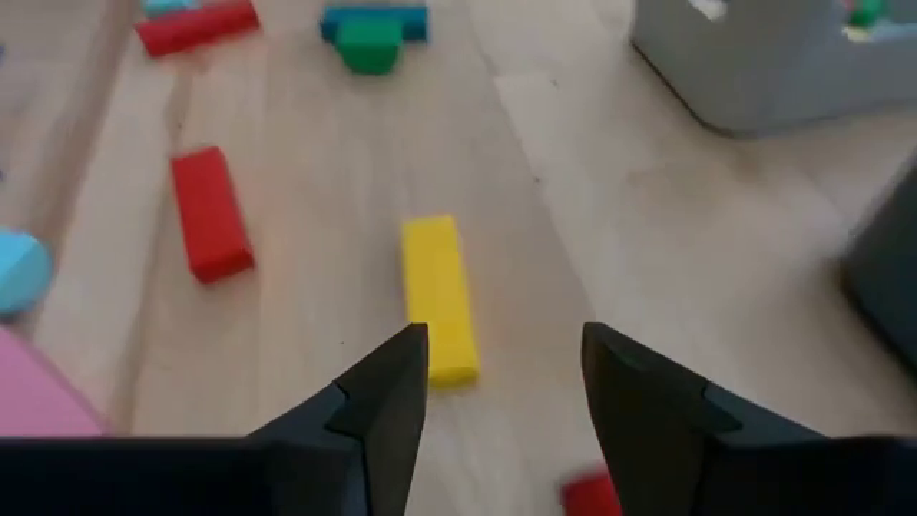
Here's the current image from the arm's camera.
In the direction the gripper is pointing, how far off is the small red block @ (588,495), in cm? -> 1.4 cm
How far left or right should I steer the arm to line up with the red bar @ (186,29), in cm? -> 19.2 cm to the left
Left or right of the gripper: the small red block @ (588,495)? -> right
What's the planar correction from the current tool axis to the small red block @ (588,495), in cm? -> 3.0 cm to the right, 6.5 cm down
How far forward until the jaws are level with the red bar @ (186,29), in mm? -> 241 mm
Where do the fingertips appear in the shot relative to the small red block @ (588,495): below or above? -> above
